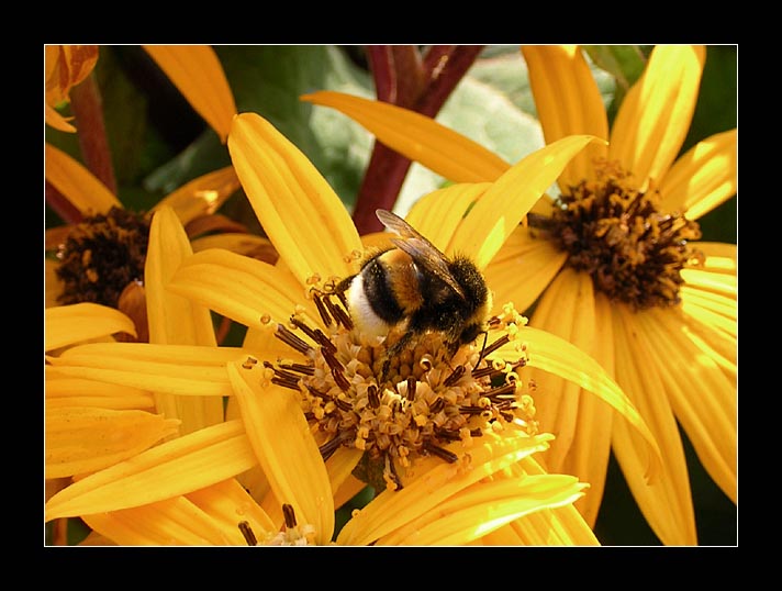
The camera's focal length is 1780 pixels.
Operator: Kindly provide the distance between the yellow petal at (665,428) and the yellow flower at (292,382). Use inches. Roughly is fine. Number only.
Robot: 2
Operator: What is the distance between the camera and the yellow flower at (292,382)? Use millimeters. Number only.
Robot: 181
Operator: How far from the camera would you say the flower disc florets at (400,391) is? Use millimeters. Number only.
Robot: 180
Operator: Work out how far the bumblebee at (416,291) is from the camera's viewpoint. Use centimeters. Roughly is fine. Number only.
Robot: 18
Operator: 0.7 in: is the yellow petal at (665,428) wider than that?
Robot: nope
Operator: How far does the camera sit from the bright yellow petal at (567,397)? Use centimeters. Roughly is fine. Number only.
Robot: 19
